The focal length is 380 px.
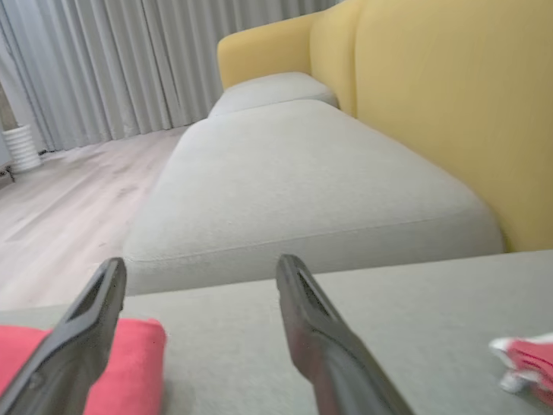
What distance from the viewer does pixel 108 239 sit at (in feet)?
4.575

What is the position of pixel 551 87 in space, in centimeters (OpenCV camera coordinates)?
(30.5, -13.4, 49.1)

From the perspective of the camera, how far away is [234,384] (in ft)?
0.786

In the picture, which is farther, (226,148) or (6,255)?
(6,255)

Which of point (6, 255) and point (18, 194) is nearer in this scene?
point (6, 255)

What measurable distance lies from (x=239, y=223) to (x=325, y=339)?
48.0cm

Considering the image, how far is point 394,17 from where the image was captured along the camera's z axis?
100.5 cm

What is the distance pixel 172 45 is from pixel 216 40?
0.398 m

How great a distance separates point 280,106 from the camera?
54.94 inches

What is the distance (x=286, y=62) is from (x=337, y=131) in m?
1.879

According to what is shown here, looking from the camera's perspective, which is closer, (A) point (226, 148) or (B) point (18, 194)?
(A) point (226, 148)

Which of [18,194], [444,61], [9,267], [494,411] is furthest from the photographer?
[18,194]

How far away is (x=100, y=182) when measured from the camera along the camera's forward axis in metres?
2.207

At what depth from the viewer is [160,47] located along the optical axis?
10.955 feet

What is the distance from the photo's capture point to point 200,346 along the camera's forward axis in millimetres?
279

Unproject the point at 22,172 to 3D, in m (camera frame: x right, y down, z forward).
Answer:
(-2.161, -0.317, 2.866)

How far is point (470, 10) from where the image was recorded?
0.650 meters

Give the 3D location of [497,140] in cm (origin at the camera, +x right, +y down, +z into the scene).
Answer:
(30.2, -9.1, 59.5)

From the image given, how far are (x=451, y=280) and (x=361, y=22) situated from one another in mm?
1221

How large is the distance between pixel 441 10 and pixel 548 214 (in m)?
0.428

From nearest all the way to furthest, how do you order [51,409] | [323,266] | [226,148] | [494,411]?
1. [51,409]
2. [494,411]
3. [323,266]
4. [226,148]

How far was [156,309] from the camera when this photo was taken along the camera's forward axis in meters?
0.338

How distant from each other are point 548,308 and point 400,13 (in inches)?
33.24
